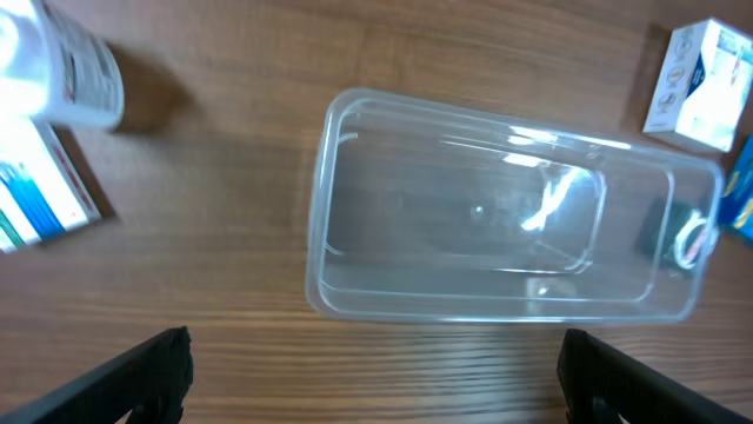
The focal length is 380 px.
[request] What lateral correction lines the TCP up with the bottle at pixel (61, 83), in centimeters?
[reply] left: 15.1
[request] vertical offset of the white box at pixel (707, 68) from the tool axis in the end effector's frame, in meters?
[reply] up: 0.037
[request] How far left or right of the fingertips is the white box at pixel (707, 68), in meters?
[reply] right: 0.309
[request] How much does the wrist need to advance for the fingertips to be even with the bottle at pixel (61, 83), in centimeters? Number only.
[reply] 11.9
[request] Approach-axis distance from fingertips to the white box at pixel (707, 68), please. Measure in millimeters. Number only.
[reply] 307
